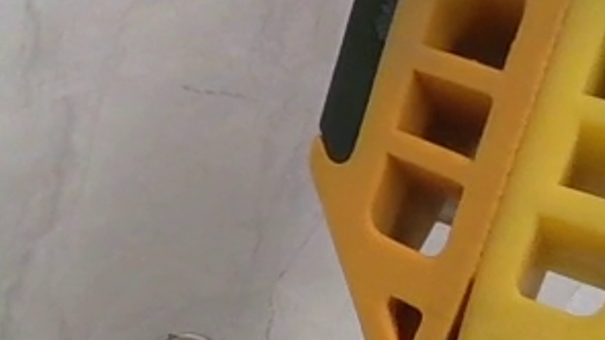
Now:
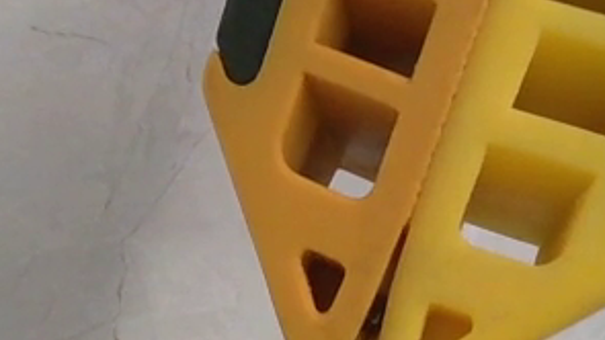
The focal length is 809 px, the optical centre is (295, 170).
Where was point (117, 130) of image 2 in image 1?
[263, 180]
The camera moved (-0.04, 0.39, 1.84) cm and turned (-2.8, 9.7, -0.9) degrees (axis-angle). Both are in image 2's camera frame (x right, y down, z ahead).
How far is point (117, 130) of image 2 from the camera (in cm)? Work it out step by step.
In image 1: (263, 180)
Lens distortion: small
Without the rotation = (263, 180) rotated by (2.8, -9.7, 0.9) degrees = (124, 139)
Disparity in y = 139 − 130 = 9 px, too small to triangulate
Estimated depth ≈ 37.1 cm
